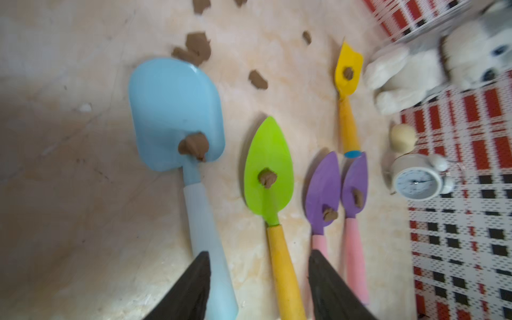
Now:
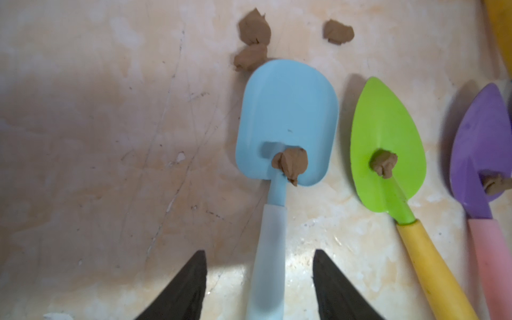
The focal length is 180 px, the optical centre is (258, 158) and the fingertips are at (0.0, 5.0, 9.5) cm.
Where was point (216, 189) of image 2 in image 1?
[115, 152]
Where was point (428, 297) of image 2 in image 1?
[275, 286]
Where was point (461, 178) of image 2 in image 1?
[312, 205]
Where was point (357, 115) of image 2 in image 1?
[255, 137]
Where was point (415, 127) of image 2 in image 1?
[292, 162]
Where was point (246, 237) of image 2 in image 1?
[132, 207]
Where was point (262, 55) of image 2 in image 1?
[197, 63]
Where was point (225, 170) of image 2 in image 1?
[132, 138]
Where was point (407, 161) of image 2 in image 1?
[283, 183]
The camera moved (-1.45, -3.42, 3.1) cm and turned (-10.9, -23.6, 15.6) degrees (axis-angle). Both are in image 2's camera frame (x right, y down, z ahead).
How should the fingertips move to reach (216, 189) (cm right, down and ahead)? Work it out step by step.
Match in image 1: (115, 152)
Lens distortion: small
Without the rotation = (115, 152) rotated by (10.9, 23.6, -15.6) degrees = (208, 145)
Shift in y = 145 − 189 = -44 px
Pixels from centre = 145 − 158 = -13 px
Depth = (focal length × move down − pixels from centre × move ahead) / shift = (180 × (-3.42) − (-13) × 3.1) / (-44) = (-615.6 − (-40.3)) / (-44) = -575.3 / (-44) = 13.1 cm
Right of the camera = (x − centre x) × depth / focal length = (216 − 258) × 13.1 / 180 = -3.1 cm
Down from the camera = (y − centre y) × depth / focal length = (189 − 158) × 13.1 / 180 = 2.3 cm
From the fingertips = (right, down, depth) − fingertips = (-3.1, 2.3, 13.1) − (0.0, 5.0, 9.5) = (-3.1, -2.7, 3.6) cm
Is that point where the fingertips would close? no
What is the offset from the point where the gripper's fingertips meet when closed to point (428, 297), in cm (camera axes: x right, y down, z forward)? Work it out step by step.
Match in image 1: (275, 286)
Lens distortion: small
Without the rotation = (275, 286) rotated by (10.9, 23.6, -15.6) degrees = (384, 237)
Shift in y = 237 − 297 = -60 px
Pixels from centre = 237 − 158 = 79 px
Depth = (focal length × move down − pixels from centre × move ahead) / shift = (180 × (-3.42) − 79 × 3.1) / (-60) = (-615.6 − 244.9) / (-60) = -860.5 / (-60) = 14.3 cm
Right of the camera ≈ 13.5 cm
Down from the camera ≈ 10.4 cm
From the fingertips = (right, down, depth) − fingertips = (13.5, 10.4, 14.3) − (0.0, 5.0, 9.5) = (13.5, 5.4, 4.8) cm
Is that point where the fingertips would close? no
